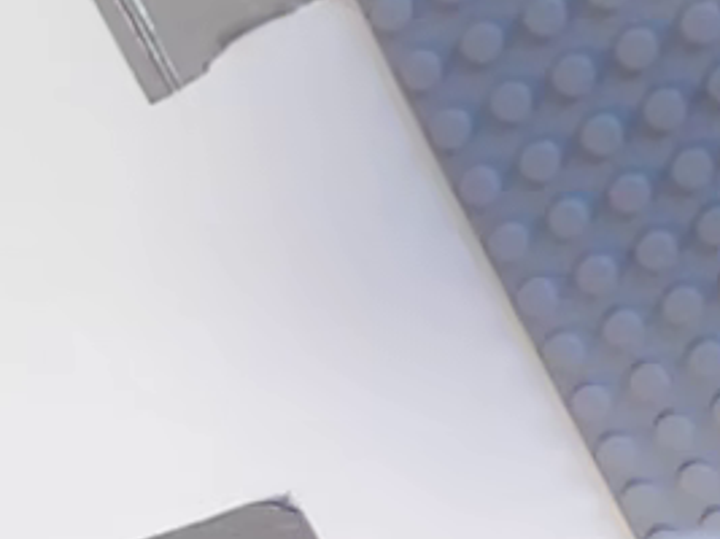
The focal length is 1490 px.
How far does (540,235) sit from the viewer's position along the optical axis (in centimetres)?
18.2

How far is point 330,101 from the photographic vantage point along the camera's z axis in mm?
182

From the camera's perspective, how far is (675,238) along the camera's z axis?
178mm

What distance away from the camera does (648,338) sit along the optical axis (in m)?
0.184

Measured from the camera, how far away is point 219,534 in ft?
0.698

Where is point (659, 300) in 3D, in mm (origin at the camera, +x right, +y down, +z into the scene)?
(37, 4, 182)

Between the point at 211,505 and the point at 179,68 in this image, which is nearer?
the point at 179,68

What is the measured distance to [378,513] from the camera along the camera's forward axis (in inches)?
8.08

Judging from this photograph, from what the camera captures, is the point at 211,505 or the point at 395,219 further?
the point at 211,505

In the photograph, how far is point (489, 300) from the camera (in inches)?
7.43

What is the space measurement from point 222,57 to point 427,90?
0.088 feet

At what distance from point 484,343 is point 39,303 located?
0.209 ft

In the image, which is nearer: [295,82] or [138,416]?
[295,82]

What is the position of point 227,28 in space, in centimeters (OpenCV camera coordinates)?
(-1.7, -3.0, 18.1)

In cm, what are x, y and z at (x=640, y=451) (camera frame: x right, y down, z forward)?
(3.7, 2.4, 19.1)

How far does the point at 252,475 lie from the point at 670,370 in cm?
6.1

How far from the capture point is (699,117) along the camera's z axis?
0.560 ft

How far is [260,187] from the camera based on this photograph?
7.43 inches

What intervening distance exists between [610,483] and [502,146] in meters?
0.049
